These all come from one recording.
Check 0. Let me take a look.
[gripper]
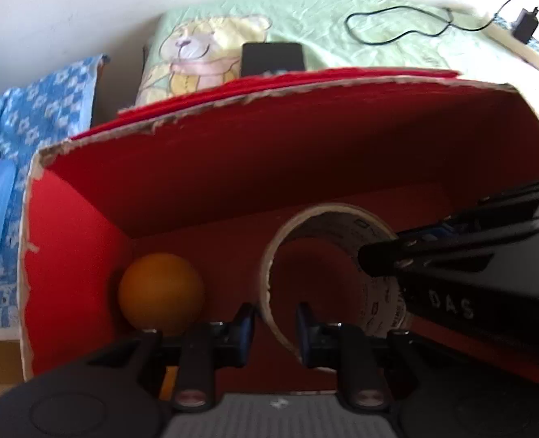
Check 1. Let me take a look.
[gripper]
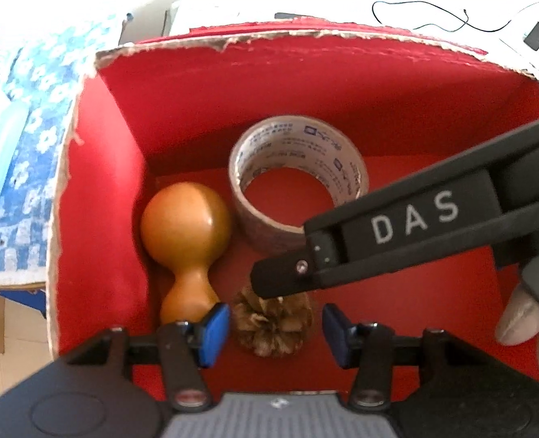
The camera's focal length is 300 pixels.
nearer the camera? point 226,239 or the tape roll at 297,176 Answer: point 226,239
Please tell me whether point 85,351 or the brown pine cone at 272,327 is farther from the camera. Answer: brown pine cone at 272,327
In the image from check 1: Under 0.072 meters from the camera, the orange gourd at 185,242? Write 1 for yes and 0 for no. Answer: 0
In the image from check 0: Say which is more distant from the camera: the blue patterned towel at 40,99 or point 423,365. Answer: blue patterned towel at 40,99
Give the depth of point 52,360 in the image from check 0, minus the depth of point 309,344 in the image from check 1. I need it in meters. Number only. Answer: -0.095
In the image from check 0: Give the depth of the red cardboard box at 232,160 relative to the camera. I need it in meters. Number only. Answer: 0.168
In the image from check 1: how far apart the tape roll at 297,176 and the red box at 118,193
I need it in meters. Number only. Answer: 0.136
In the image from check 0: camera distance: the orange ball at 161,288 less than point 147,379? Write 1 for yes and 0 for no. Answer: 0
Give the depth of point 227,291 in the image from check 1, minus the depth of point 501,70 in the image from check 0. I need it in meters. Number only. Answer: -0.144
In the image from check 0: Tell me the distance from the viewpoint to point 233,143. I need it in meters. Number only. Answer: 0.155
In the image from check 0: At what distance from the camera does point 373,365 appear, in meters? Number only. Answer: 0.070
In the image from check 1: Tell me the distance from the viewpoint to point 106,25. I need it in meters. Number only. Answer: 0.335
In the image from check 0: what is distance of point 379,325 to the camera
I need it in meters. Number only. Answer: 0.165
